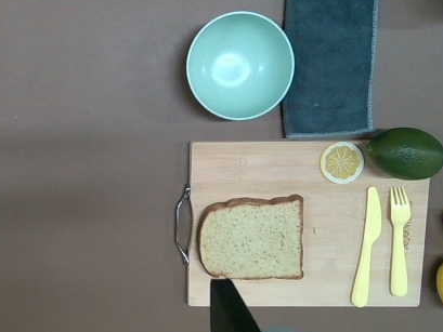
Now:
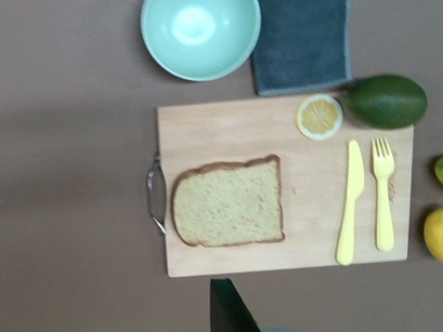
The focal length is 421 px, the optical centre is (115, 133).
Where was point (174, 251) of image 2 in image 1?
[196, 280]
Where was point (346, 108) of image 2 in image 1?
[367, 156]
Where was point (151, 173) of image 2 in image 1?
[179, 203]
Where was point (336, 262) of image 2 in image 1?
[351, 303]
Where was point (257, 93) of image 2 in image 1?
[284, 136]
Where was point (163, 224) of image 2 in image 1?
[186, 253]
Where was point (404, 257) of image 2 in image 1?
[416, 304]
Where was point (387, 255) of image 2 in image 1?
[400, 301]
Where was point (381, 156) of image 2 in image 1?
[399, 204]
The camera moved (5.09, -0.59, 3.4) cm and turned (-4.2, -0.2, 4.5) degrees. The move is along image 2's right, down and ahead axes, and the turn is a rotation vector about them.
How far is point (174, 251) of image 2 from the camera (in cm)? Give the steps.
Match in image 1: (196, 280)
Lens distortion: small
Without the rotation = (196, 280) rotated by (4.2, 0.2, -4.5) degrees = (206, 240)
Parallax in x = 206 - 174 = 32 px
Pixels from centre = 206 - 115 = 91 px
Depth = (focal length × move right - pixels from centre × move ahead) / parallax = (421 × 5.09 - 91 × 3.4) / 32 = (2142.89 - 309.4) / 32 = 1833.49 / 32 = 57.3 cm
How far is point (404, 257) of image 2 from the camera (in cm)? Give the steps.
Match in image 1: (416, 304)
Lens distortion: too large to triangulate
Estimated depth ≈ 57.1 cm
